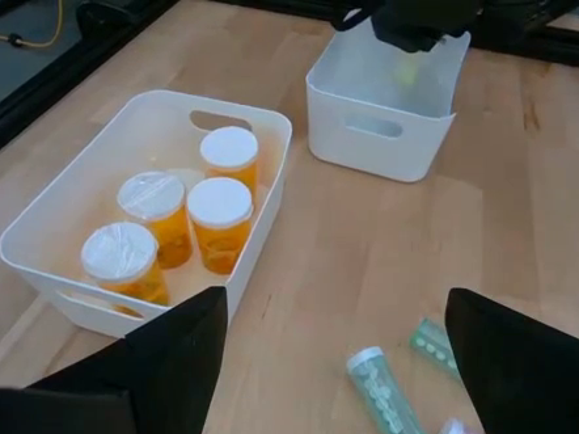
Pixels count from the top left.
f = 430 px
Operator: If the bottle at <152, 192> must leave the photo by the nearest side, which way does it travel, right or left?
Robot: left
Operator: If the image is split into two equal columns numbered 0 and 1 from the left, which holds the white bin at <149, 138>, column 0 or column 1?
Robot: column 0
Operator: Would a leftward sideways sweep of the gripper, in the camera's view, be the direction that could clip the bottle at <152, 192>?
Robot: yes
